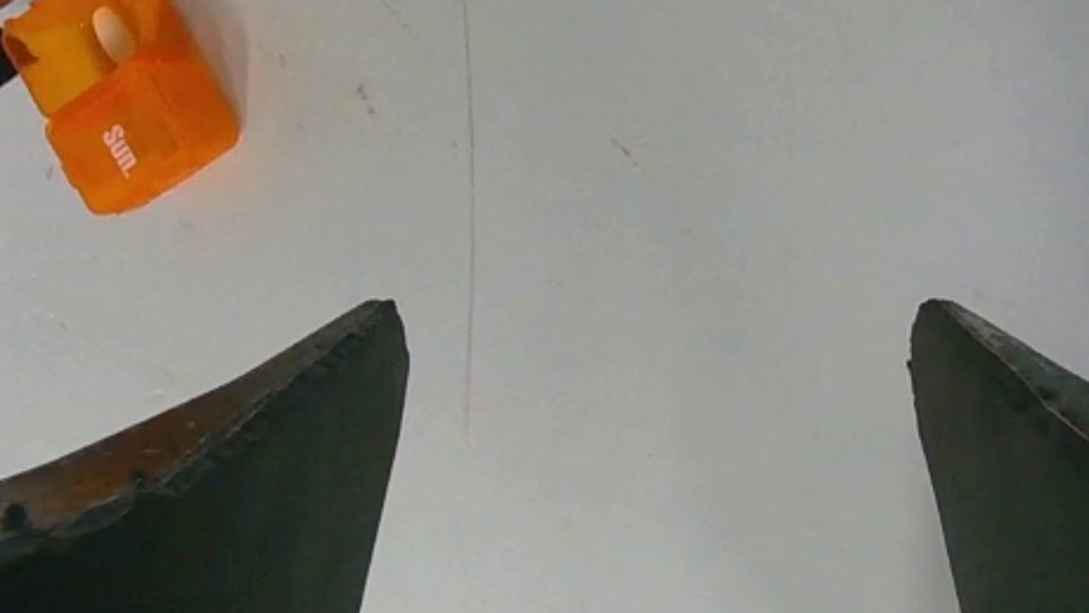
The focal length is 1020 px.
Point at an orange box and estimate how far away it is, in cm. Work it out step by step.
Pixel: (98, 46)
Opposite edges: (46, 117), (190, 35)
Apparent size = sqrt((190 - 46)^2 + (117 - 35)^2) = 166 px
Actual size: about 4.2 cm
Distance from the camera = focal length * actual size / apparent size = 1020 * 4.2 / 166 = 25.8 cm
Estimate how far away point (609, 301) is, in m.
0.257
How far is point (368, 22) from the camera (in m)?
0.262
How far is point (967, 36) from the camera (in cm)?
22.5
